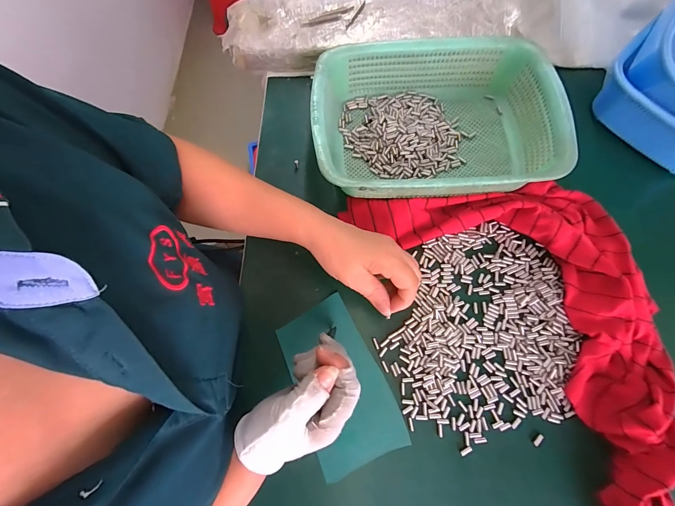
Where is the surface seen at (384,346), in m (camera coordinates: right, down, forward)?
(0.056, 0.111, 0.374)

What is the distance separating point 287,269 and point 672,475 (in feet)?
1.427

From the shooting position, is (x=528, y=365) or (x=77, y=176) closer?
(x=77, y=176)

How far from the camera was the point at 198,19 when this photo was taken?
1.380 metres

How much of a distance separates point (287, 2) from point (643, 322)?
634mm

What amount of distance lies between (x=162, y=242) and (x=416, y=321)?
0.285m

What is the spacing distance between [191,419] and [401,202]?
318 millimetres

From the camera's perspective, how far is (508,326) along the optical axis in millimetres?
378

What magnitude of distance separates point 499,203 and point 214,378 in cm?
36.9

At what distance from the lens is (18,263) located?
0.133 metres

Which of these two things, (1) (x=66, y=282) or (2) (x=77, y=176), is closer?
(1) (x=66, y=282)

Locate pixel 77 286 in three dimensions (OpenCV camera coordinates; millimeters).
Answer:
(-123, 16, 148)

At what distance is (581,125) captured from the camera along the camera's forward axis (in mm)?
522

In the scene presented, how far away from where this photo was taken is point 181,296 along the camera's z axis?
22.1cm

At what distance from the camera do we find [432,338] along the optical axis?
373mm

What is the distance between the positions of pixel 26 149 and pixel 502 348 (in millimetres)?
441

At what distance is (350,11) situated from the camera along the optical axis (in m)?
0.479

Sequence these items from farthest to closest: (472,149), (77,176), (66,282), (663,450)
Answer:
(472,149) > (663,450) > (77,176) > (66,282)

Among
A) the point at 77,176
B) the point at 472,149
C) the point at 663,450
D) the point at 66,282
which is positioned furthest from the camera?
the point at 472,149

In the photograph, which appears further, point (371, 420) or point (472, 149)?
point (472, 149)

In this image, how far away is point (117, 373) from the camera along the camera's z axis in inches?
6.69

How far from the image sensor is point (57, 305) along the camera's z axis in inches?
5.71

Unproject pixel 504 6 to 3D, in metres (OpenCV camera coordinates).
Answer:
(0.253, -0.373, 0.479)
